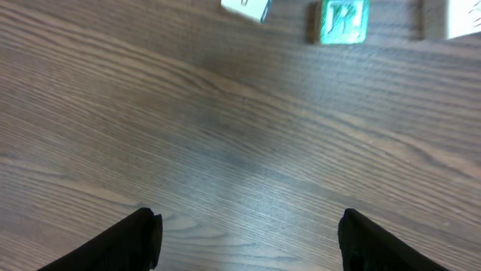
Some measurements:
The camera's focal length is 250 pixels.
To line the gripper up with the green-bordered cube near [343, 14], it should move 6.7 cm to the right and 7.4 cm up.
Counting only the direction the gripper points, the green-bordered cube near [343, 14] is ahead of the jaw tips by 10.5 cm.
